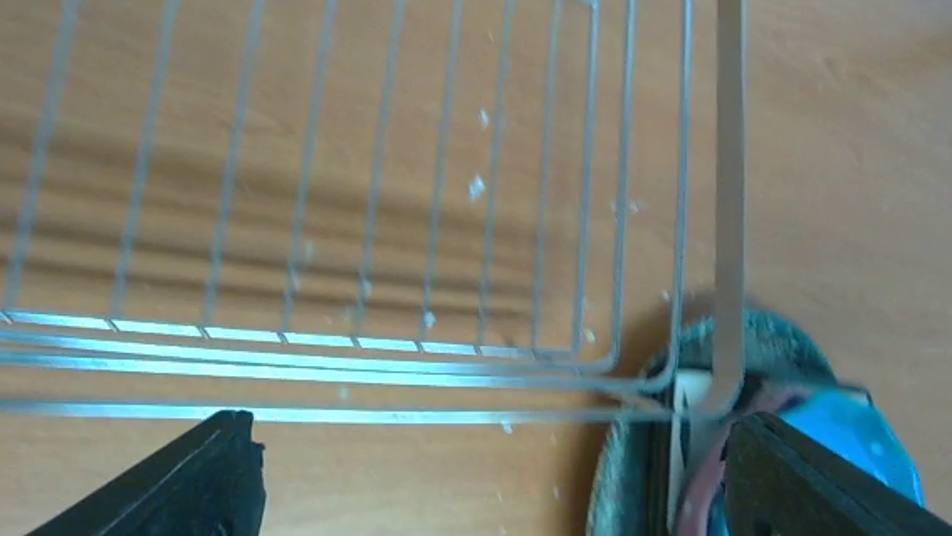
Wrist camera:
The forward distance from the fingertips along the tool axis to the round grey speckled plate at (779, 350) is 29.8 cm.
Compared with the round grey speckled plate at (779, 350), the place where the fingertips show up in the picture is lower.
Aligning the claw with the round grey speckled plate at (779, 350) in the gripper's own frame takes 19.7 cm right and 20.1 cm down.
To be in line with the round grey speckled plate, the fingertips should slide 19.7 cm right.
